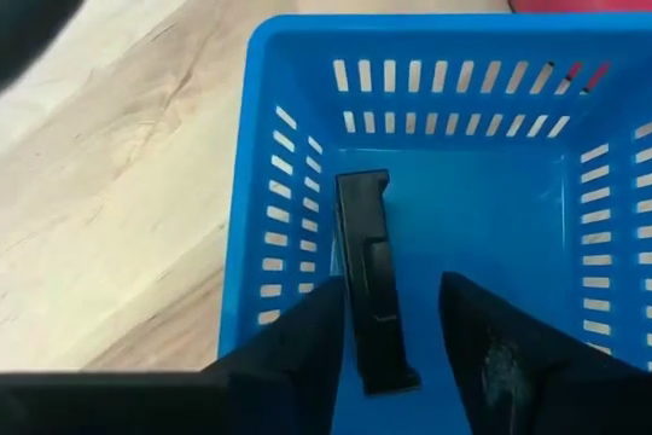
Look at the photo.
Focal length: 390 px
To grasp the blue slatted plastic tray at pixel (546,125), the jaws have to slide right.
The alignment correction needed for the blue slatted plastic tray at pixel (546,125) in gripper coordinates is 5.1 centimeters right and 4.1 centimeters up.
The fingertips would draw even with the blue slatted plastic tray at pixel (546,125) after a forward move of 3.6 centimeters.
